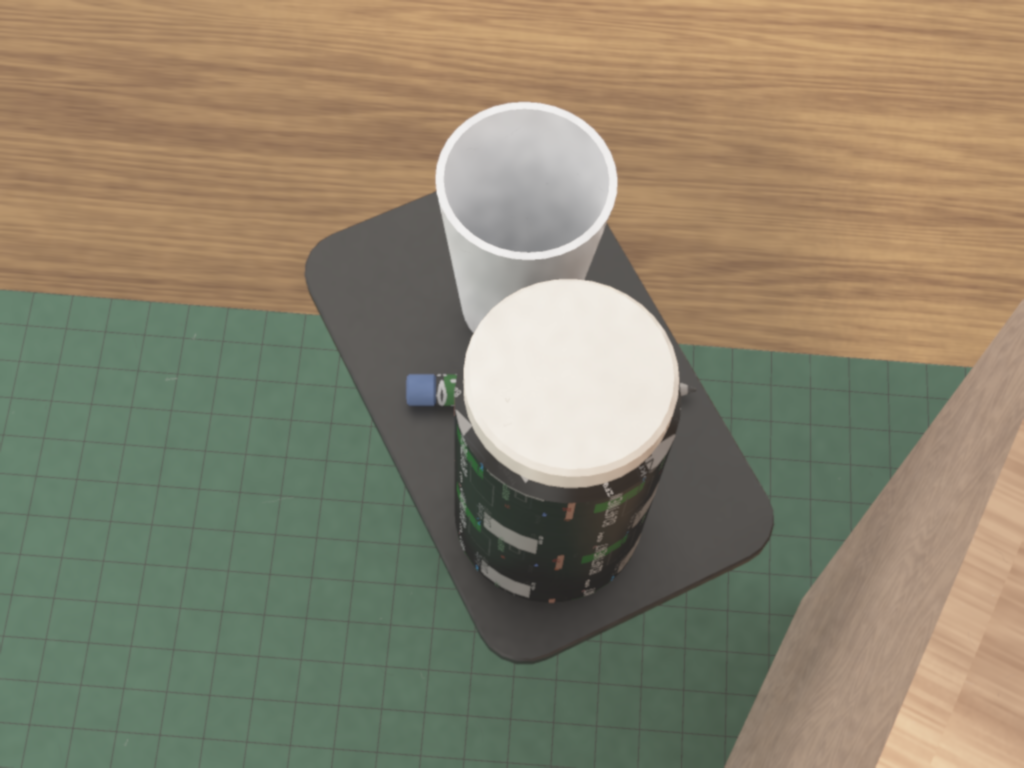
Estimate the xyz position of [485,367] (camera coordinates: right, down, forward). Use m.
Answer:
(-0.009, -0.006, 0.549)

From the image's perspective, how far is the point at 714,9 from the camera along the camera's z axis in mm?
1795

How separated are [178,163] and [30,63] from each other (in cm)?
21.0

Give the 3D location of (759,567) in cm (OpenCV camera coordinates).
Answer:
(13.3, 9.9, 85.6)

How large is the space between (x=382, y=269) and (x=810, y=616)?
0.256 m

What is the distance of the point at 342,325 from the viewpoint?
28.47 inches

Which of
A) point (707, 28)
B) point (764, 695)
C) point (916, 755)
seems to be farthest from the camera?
point (707, 28)

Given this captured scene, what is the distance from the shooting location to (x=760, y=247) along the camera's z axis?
1.676m

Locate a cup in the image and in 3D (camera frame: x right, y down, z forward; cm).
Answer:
[522,201], at (0.5, -8.0, 69.8)

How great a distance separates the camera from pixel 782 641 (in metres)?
0.841

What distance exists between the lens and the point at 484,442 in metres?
0.549

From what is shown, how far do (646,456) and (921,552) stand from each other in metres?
0.116

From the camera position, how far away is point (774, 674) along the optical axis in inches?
30.91

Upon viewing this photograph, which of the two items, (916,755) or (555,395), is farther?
(555,395)

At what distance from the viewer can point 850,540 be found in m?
0.727

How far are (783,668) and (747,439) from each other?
0.171 meters

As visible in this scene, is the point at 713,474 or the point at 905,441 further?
the point at 905,441

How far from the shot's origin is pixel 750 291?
65.14 inches
